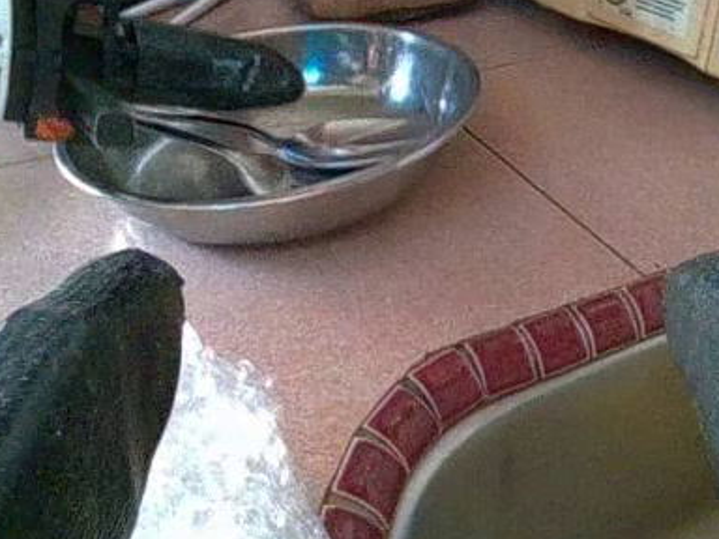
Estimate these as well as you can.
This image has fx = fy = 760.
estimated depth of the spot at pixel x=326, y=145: 31 centimeters
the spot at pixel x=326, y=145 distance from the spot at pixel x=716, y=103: 19 centimeters
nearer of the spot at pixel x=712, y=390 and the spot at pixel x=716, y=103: the spot at pixel x=712, y=390
